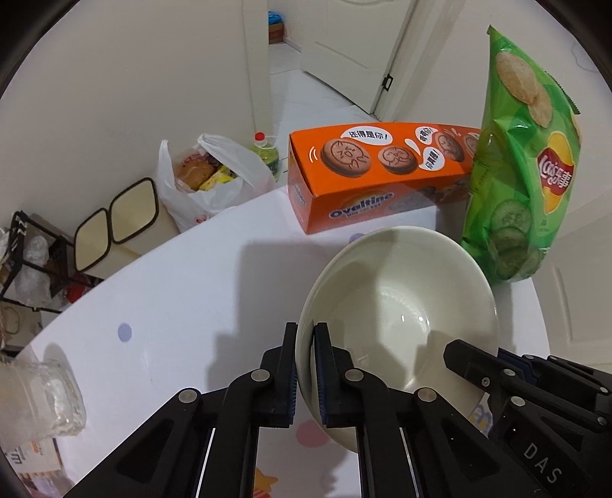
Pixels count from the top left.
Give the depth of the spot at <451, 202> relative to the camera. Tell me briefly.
The spot at <451, 202> sits 17.7 centimeters from the camera.

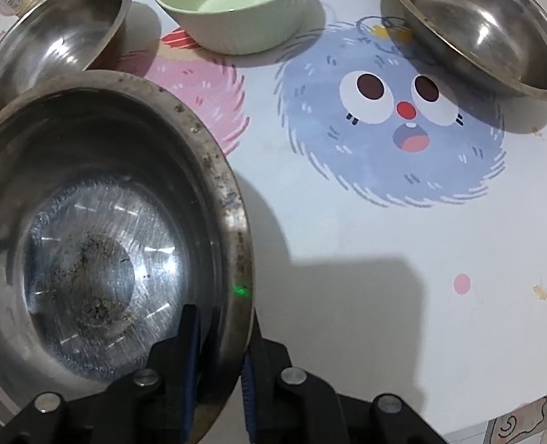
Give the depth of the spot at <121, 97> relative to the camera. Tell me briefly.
The spot at <121, 97> sits 10.0 centimeters from the camera.

